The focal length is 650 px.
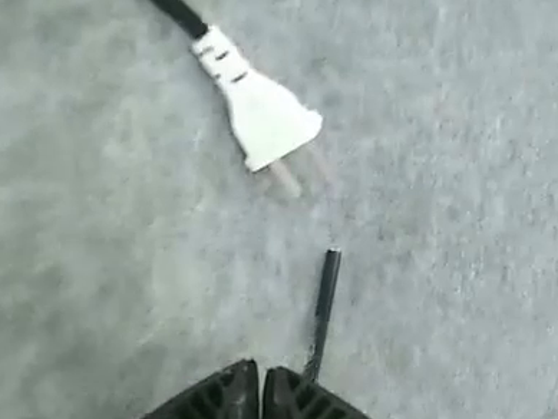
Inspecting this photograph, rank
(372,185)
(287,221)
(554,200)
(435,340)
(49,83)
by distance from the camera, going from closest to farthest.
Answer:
(49,83) → (287,221) → (372,185) → (435,340) → (554,200)

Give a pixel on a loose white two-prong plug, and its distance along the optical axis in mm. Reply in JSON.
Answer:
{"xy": [261, 122], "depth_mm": 192}

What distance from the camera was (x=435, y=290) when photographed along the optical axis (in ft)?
0.981

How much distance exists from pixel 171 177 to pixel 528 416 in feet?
1.150

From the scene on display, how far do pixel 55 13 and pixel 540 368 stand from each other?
389mm

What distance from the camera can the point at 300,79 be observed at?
0.210m

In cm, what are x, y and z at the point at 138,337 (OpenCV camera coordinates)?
(-3.8, 3.5, 17.7)

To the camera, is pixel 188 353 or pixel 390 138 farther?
pixel 390 138

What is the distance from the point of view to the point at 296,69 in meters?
0.209

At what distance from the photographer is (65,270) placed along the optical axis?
158 mm

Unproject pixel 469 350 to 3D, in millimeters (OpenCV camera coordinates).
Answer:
(102, 75, 337)

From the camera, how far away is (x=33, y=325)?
0.154 metres

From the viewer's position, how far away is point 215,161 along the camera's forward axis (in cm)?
18.8

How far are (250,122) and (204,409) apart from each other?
3.95 inches

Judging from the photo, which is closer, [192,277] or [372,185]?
[192,277]

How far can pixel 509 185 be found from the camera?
1.130 ft

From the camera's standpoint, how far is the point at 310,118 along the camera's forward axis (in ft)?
0.665

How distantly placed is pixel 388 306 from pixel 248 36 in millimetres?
131
